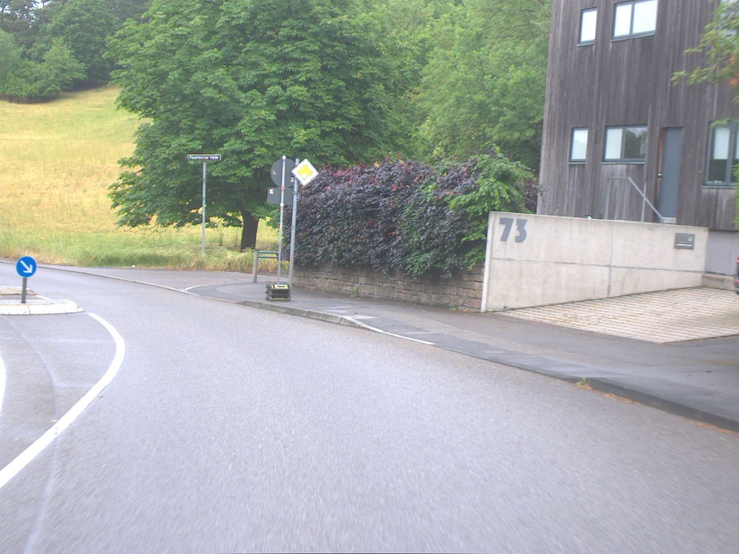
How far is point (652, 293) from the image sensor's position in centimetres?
2983

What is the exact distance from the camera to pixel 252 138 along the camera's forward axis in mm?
56410

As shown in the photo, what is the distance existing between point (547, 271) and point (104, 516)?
67.6 feet

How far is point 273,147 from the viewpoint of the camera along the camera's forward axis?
178 ft

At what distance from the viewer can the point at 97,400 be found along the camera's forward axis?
15403 mm

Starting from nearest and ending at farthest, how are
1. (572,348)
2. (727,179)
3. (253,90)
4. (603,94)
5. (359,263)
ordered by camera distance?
1. (572,348)
2. (727,179)
3. (359,263)
4. (603,94)
5. (253,90)

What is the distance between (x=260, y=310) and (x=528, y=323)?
698 centimetres

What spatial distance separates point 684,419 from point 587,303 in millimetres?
15060

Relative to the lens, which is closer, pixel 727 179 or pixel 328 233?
pixel 727 179

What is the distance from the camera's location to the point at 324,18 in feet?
183

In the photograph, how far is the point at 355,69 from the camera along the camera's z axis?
58.8 meters

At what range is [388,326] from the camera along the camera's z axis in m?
26.5

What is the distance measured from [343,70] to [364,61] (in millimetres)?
4649

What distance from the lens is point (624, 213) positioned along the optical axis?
36.4m

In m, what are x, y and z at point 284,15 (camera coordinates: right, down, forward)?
(-3.00, -9.16, 55.59)

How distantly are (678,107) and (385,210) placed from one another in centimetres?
685

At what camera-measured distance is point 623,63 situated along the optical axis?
3671cm

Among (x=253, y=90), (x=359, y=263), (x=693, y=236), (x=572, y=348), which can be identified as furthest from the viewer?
(x=253, y=90)

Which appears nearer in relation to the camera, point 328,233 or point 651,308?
point 651,308

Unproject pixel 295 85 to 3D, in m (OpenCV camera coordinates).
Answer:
(-2.60, -6.69, 55.55)

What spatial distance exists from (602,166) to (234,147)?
20904mm

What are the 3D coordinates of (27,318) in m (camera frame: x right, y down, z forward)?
(-6.20, 0.76, 28.64)

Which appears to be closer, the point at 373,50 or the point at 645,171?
the point at 645,171
